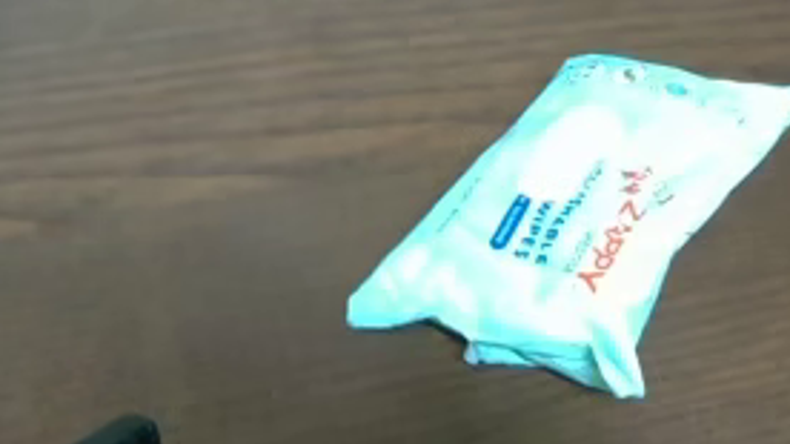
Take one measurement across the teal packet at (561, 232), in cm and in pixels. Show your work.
Real size ~ 10.4 cm
Edges: (488, 363), (655, 65)
Size in the image = sqrt((655 - 488)**2 + (363 - 65)**2) = 342 px
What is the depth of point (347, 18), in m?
0.360
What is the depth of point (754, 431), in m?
0.236
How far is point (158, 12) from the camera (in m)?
0.362
